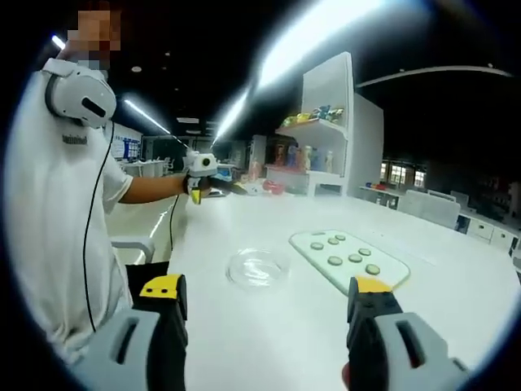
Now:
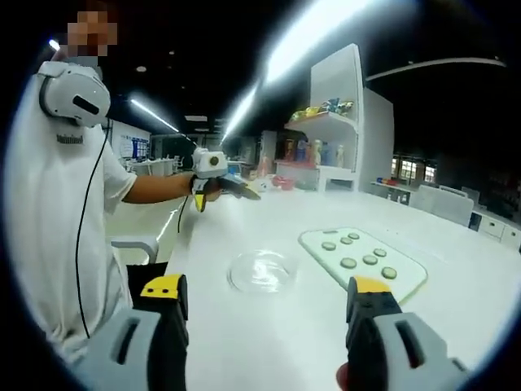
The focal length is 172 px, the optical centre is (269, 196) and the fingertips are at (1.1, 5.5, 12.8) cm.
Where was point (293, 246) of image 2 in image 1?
[285, 246]
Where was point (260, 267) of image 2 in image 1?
[256, 265]
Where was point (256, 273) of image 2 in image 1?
[252, 270]
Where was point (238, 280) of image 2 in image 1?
[236, 276]
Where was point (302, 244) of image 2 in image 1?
[292, 245]
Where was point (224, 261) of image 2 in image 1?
[221, 259]
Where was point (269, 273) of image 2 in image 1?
[264, 270]
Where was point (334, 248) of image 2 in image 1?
[321, 248]
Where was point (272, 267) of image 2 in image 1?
[266, 265]
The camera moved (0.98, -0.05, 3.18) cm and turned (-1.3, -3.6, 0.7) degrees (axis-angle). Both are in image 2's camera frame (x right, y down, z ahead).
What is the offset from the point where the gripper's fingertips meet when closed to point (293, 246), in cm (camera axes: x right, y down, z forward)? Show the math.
In image 1: (285, 246)
Lens distortion: small
With the camera's turn undone = (285, 246) rotated by (1.3, 3.6, -0.7) degrees = (296, 242)
Parallax in y = 242 − 246 = -4 px, too small to triangulate
Depth ≈ 36.1 cm
Right of the camera ≈ 5.2 cm
Down from the camera ≈ 10.9 cm
From the fingertips = (right, down, depth) − fingertips = (5.2, 10.9, 36.1) − (1.1, 5.5, 12.8) = (4.1, 5.4, 23.3) cm
Between the fingers? no
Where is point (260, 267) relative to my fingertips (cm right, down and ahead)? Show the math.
In image 1: (256, 265)
Lens distortion: small
With the camera's turn undone = (256, 265) rotated by (1.3, 3.6, -0.7) degrees = (268, 260)
Parallax in x = 268 − 260 = 8 px, too small to triangulate
Depth ≈ 28.0 cm
Right of the camera ≈ -1.5 cm
Down from the camera ≈ 12.4 cm
From the fingertips = (right, down, depth) − fingertips = (-1.5, 12.4, 28.0) − (1.1, 5.5, 12.8) = (-2.6, 6.9, 15.2) cm
Between the fingers? no
